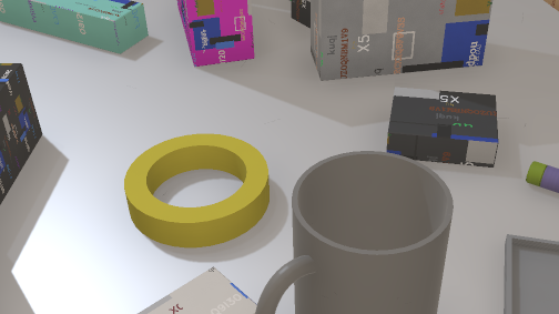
From the surface at column 119, row 166, how far is the mug at pixel column 356, row 291, in meters? Reply in plain English.
Somewhere around 0.294 m.
From the surface at column 72, row 8, how far is the box at pixel column 69, row 12, in meters? Reply in plain English.
Somewhere around 0.006 m.
From the surface at column 210, row 17, how far is the surface at column 120, row 122, in meters? Reply in plain English.
Somewhere around 0.139 m.
From the surface at column 168, row 303, how far is the surface at column 497, row 72, in meters? Reply in plain English.
Somewhere around 0.425 m.
What's the camera's distance to the box at pixel column 69, row 12, in meters? Reply in plain English.
It's 0.745 m away.
what depth is the surface at column 120, row 122 at
In meters, please. Reply in plain English.
It's roughly 0.636 m from the lens.
How far away from the viewer does the mug at pixel column 356, row 291 sit, in meters? Reply in plain English.
I'd say 0.351 m.
Which sits in front relative to the camera, the surface at column 404, row 162 or the surface at column 210, row 17? Reply in plain English.
That's the surface at column 404, row 162.
